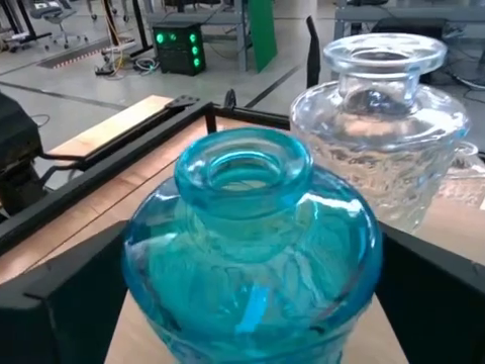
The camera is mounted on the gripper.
Operator question: is the belly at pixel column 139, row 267 to the gripper's left in this view?
Answer: Yes.
For alignment with the round teal vase, what lateral step should the arm take? Reply in plain English.
Answer: Relative to the jaws, the side-to-side position of the round teal vase is 0.4 cm left.
